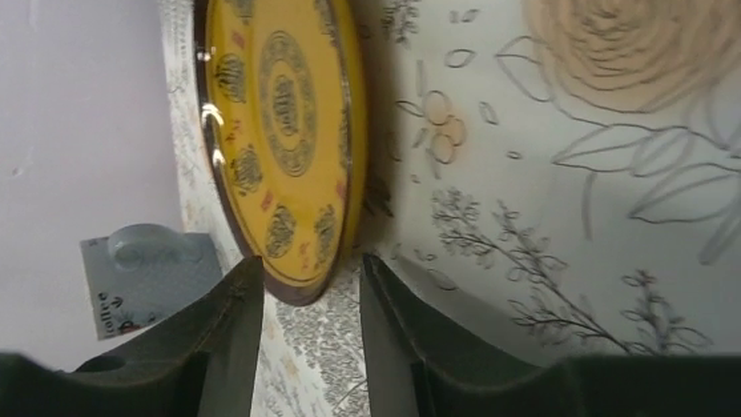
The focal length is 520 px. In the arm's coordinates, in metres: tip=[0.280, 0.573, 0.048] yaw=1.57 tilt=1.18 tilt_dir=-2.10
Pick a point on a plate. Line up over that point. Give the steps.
Plate: at (281, 88)
Spot straight below the gripper: (351, 259)
Error right in the image ≈ -0.070 m
Error up in the image ≈ 0.038 m
Image right, in the arm's axes = (cos(yaw), sin(yaw)) = (cos(1.57), sin(1.57)) = (0.001, 1.000)
Image up, in the arm's axes = (-sin(yaw), cos(yaw)) = (-1.000, 0.001)
Move = error right × image right + error up × image up = -0.070 × (0.001, 1.000) + 0.038 × (-1.000, 0.001) = (-0.038, -0.070) m
New position = tip + move = (0.280, 0.573) + (-0.038, -0.070) = (0.242, 0.503) m
Length of the move = √((-0.038)² + (-0.070)²) = 0.080 m
Lined up already (within 0.02 m)? 0.080 ≥ 0.02, so no
